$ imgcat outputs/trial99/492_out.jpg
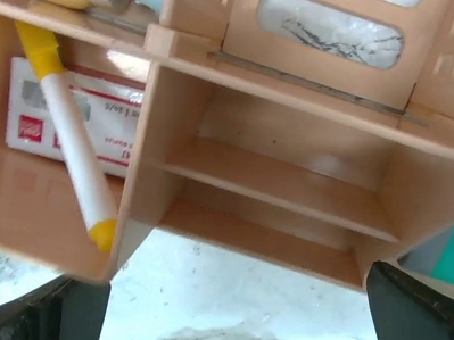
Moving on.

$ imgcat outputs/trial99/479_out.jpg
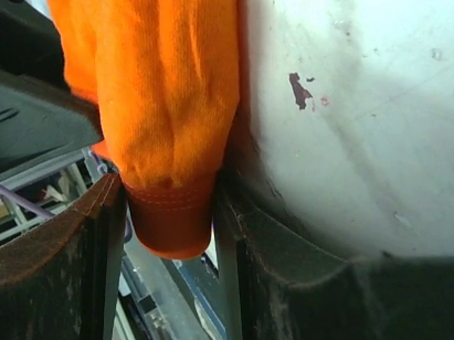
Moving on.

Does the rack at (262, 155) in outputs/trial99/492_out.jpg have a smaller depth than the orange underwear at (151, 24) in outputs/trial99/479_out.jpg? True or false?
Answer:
false
